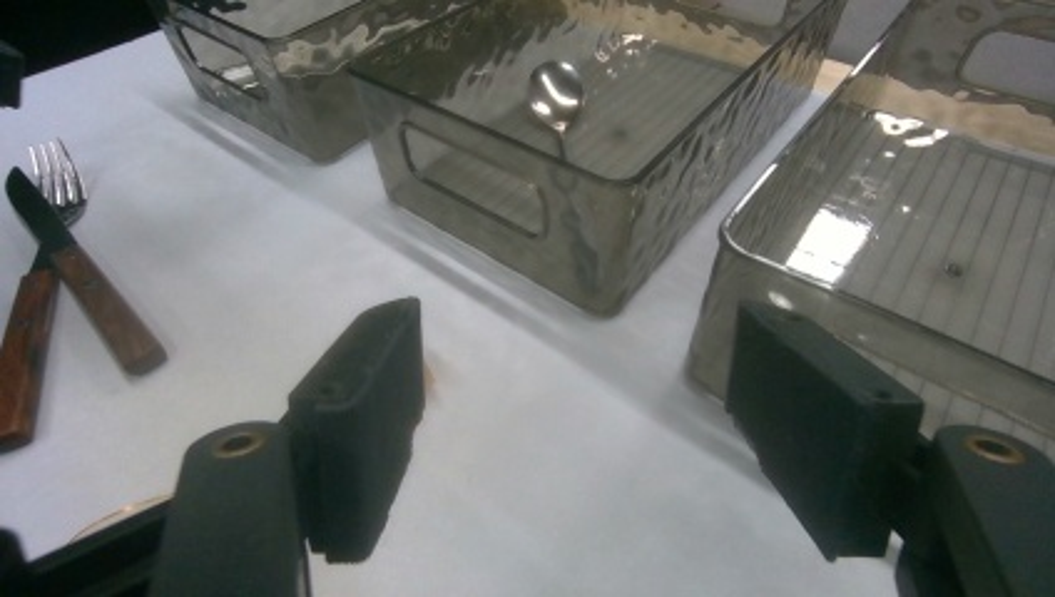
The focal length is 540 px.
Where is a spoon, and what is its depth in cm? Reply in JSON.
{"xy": [556, 85], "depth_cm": 33.1}
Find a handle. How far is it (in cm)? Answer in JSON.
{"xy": [133, 344], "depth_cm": 23.1}
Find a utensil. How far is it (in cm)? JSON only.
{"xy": [28, 334], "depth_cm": 23.6}
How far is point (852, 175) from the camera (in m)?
0.302
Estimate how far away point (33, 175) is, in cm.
32.7
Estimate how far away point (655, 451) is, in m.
0.202
